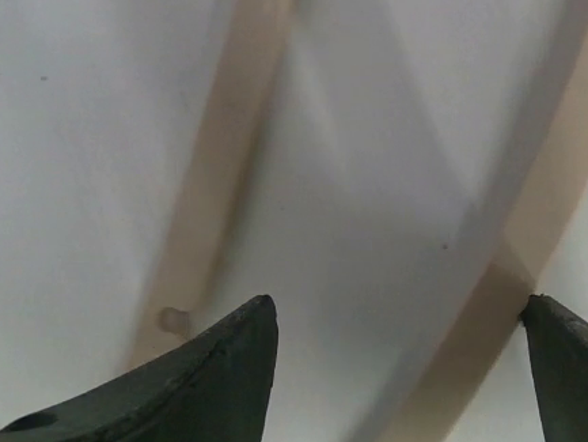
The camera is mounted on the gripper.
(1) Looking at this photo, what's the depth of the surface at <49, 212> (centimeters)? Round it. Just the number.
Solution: 20
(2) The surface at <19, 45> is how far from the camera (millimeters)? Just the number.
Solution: 210
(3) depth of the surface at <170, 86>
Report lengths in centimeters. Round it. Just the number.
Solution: 19
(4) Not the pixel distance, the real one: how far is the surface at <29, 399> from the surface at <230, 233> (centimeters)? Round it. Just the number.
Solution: 8
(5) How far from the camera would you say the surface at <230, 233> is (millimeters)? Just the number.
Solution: 179
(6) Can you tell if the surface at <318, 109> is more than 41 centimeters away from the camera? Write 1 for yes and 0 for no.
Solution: 0
